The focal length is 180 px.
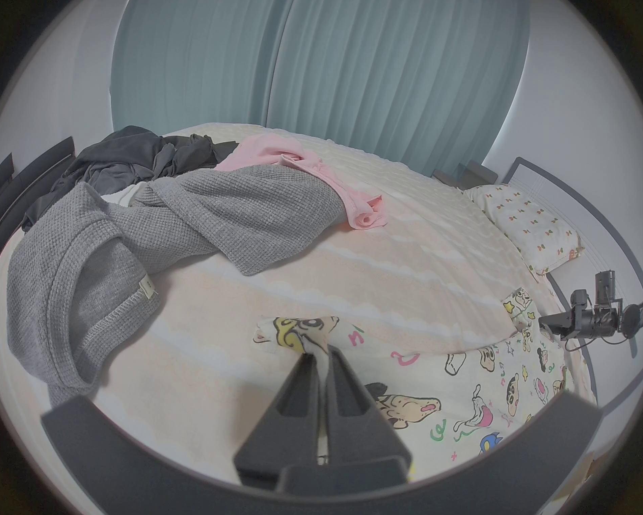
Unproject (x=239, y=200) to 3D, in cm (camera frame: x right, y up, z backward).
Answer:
(-7.6, 5.3, -15.0)

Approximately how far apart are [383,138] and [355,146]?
0.657 feet

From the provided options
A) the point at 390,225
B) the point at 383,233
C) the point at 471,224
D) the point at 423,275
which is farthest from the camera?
the point at 471,224

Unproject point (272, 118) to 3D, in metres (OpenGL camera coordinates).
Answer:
(-0.314, 0.898, -0.926)

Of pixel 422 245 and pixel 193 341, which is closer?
pixel 193 341

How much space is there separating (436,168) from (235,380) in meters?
1.67

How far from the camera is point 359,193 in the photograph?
0.989ft

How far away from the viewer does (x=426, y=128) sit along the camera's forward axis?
0.92 metres

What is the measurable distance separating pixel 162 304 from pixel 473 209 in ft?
3.44

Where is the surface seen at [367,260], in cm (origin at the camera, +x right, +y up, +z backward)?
(5.8, -0.4, -21.4)

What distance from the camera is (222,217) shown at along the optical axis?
143 millimetres

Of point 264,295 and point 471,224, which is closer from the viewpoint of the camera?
point 264,295

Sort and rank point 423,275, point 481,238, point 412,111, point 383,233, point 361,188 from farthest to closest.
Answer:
1. point 412,111
2. point 481,238
3. point 361,188
4. point 383,233
5. point 423,275

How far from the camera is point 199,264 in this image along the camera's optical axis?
15.8 cm

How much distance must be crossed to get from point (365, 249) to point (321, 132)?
43.69 inches

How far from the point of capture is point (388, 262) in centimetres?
22.0

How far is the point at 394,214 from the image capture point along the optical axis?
329 millimetres

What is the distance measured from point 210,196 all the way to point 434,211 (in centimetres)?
51.9

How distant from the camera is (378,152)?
107.4 cm

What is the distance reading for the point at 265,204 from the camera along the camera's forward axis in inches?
6.19

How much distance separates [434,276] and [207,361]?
272 millimetres

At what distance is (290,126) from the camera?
0.97 m

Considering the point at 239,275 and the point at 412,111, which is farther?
the point at 412,111
